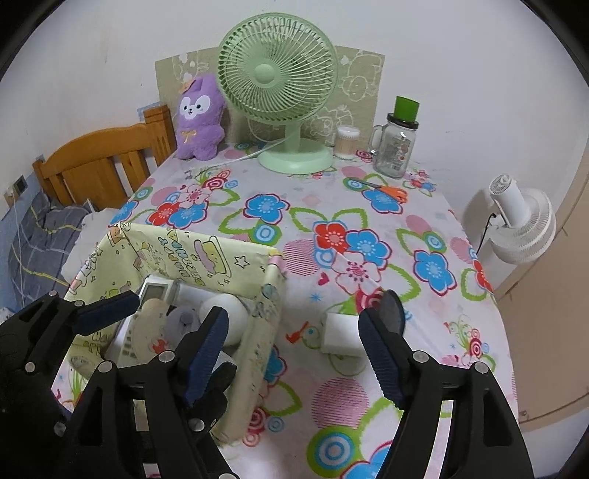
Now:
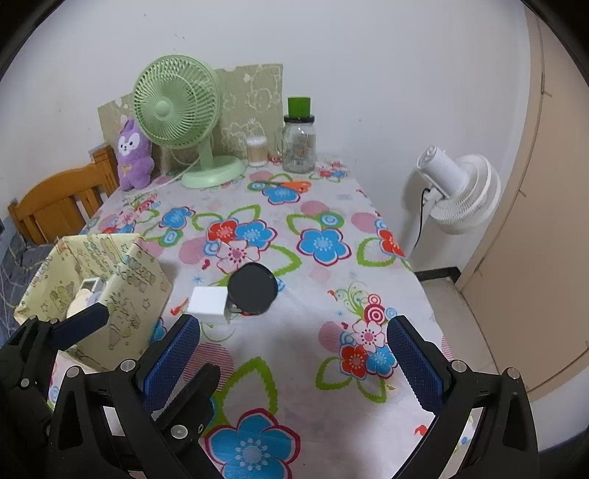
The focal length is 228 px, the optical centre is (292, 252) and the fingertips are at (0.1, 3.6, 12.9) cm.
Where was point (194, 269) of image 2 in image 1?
[308, 284]
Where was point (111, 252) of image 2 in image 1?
[211, 259]
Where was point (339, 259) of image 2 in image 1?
[449, 289]
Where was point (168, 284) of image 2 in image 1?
[282, 302]
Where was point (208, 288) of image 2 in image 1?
[342, 316]
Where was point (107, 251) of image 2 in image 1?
[203, 257]
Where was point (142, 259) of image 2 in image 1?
[278, 284]
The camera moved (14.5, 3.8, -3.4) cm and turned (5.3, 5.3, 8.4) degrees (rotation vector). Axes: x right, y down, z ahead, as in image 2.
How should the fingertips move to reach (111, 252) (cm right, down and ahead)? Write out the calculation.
Match in image 1: (211, 259)
Lens distortion: too large to triangulate
Depth ≈ 22.8 cm
Right of the camera ≈ -23.7 cm
Down from the camera ≈ 0.0 cm
From the fingertips = (right, down, depth) - fingertips = (-23.7, 0.0, 22.8) - (0.1, 3.6, 12.9) = (-23.8, -3.6, 9.9) cm
Would the fingertips close on that exact spot? no
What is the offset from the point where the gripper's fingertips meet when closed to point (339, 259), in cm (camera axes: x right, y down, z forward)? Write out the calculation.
Match in image 1: (449, 289)
Lens distortion: too large to triangulate
Depth ≈ 32.5 cm
Right of the camera = (x - centre x) · depth / focal length = (339 - 292) · 32.5 / 228 = 6.7 cm
Down from the camera = (y - centre y) · depth / focal length = (259 - 252) · 32.5 / 228 = 1.0 cm
From the fingertips = (right, down, depth) - fingertips = (6.7, 1.0, 32.5) - (0.1, 3.6, 12.9) = (6.6, -2.6, 19.6) cm
Would the fingertips close on that exact spot? no
